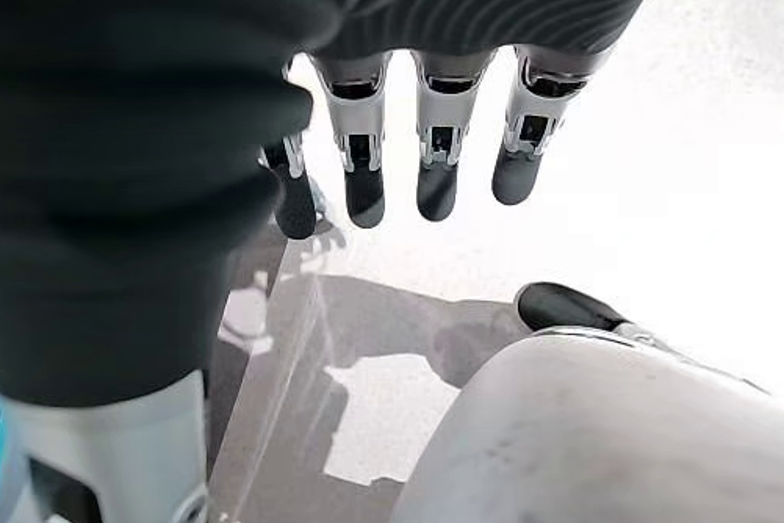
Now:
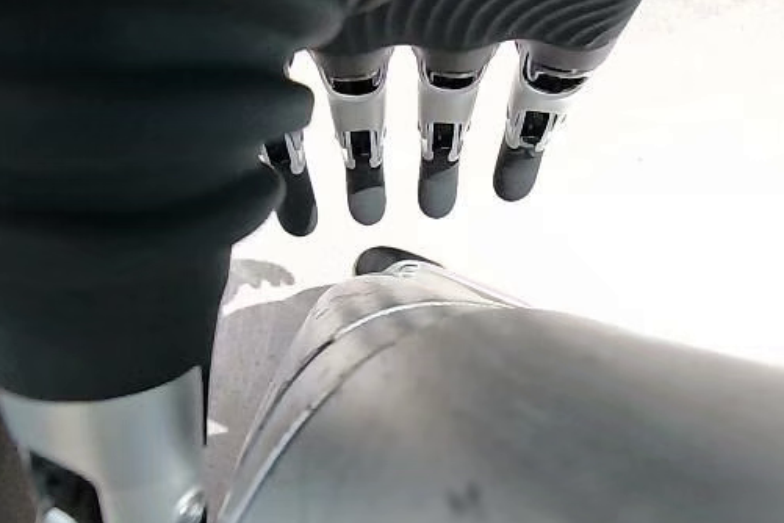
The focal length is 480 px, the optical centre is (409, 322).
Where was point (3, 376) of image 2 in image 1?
on the gripper
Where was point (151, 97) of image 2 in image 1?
on the gripper
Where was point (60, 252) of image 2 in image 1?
on the gripper
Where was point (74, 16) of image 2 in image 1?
on the gripper
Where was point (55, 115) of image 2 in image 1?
on the gripper
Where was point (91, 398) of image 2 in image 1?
on the gripper
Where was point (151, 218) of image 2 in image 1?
on the gripper
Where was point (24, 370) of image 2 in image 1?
on the gripper
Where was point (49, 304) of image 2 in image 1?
on the gripper
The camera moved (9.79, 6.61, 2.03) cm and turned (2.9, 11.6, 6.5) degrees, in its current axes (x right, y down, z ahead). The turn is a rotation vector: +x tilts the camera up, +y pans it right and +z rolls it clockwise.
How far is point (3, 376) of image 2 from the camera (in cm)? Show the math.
In image 1: it moves with the camera, so can't triangulate
Depth by eye ≈ 5.7 cm
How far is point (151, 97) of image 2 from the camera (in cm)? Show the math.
In image 1: it moves with the camera, so can't triangulate
Depth by eye ≈ 4.4 cm
